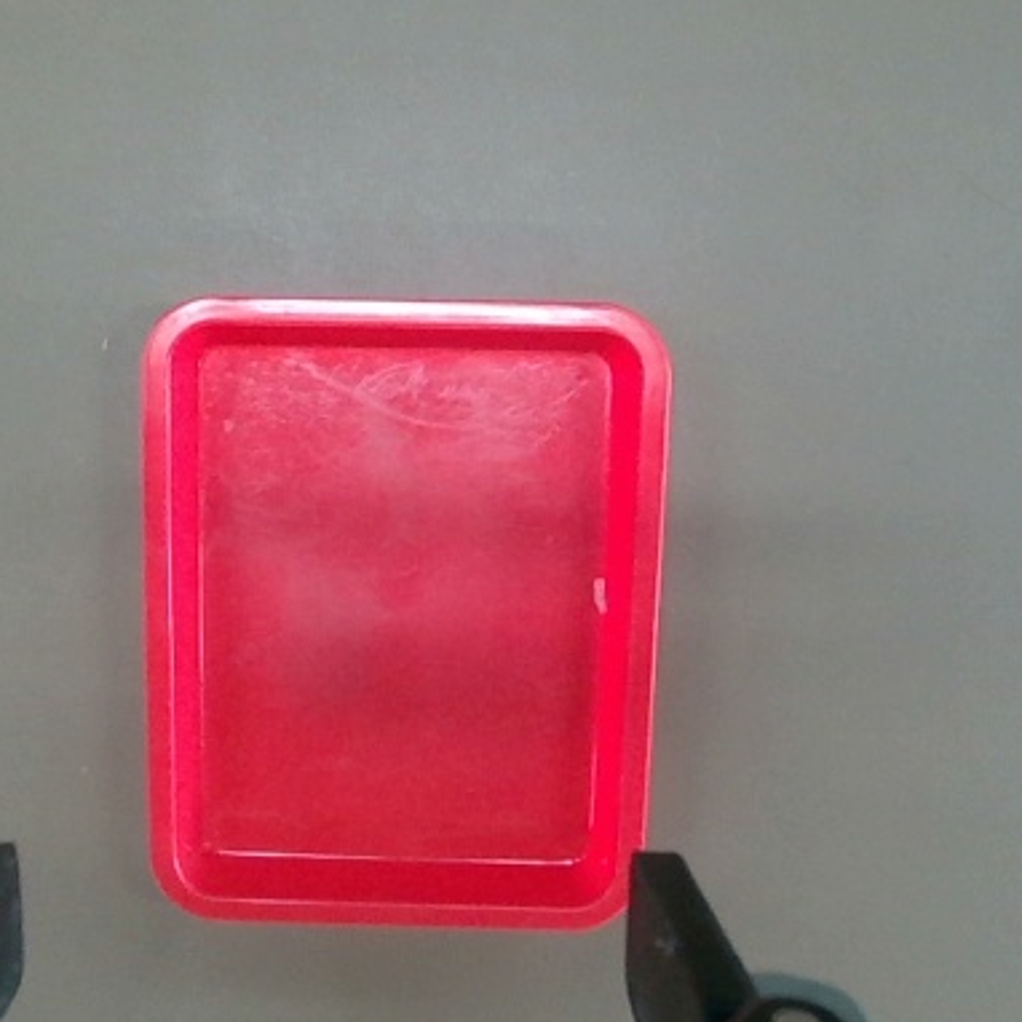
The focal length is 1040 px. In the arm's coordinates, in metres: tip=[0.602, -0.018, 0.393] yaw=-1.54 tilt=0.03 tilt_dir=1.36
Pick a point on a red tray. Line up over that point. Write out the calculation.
Red tray: pixel (405, 493)
Where the gripper would land: (399, 527)
Error right in the picture ≈ 0.004 m
Error up in the picture ≈ 0.018 m
Picture right, in the arm's axes = (cos(yaw), sin(yaw)) = (cos(-1.54), sin(-1.54)) = (0.031, -1.000)
Picture up, in the arm's axes = (-sin(yaw), cos(yaw)) = (1.000, 0.031)
Move = error right × picture right + error up × picture up = 0.004 × (0.031, -1.000) + 0.018 × (1.000, 0.031) = (0.018, -0.003) m
New position = tip + move = (0.602, -0.018) + (0.018, -0.003) = (0.620, -0.021) m
Length of the move = √(0.018² + (-0.003)²) = 0.018 m
Already lined up (within 0.02 m)? 0.018 < 0.02, so yes
